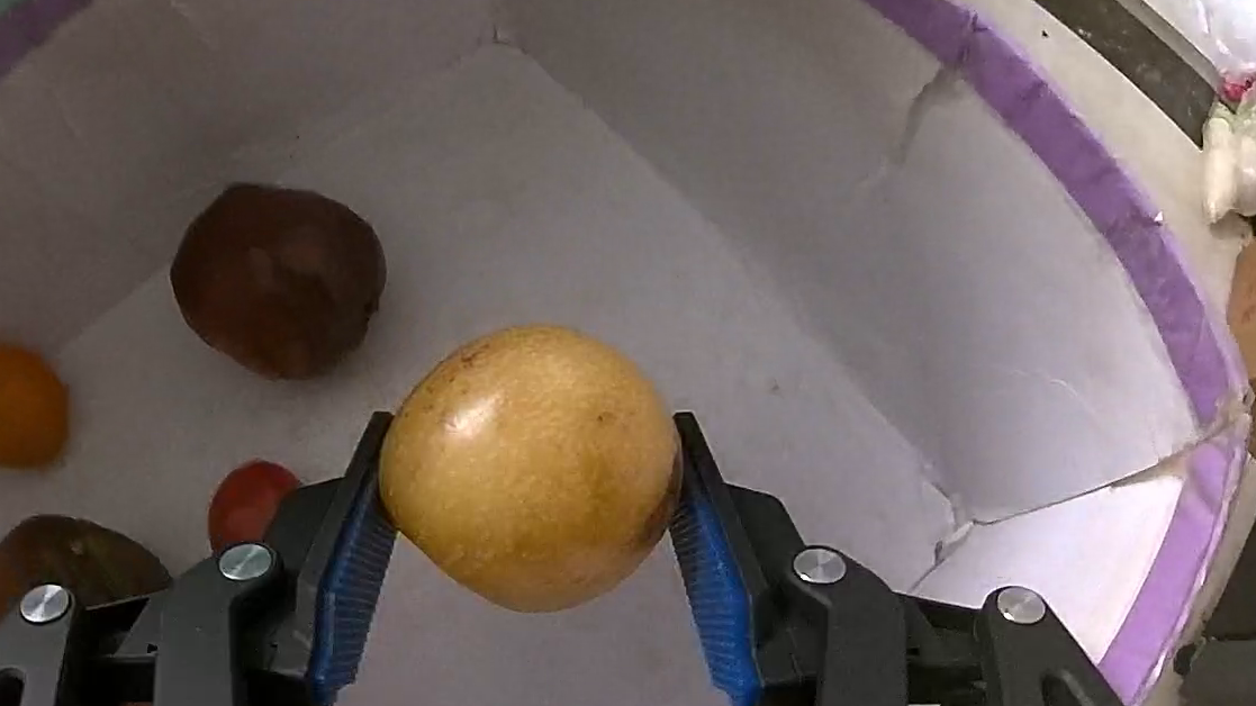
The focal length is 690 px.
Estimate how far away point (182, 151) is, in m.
0.208
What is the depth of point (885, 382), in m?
0.172
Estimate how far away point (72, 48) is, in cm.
16.0
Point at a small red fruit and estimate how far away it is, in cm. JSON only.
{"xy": [254, 500], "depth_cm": 16.6}
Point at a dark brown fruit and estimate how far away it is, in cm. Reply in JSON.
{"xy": [279, 281], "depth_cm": 17.1}
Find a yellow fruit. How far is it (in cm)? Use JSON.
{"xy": [529, 467], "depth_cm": 8.6}
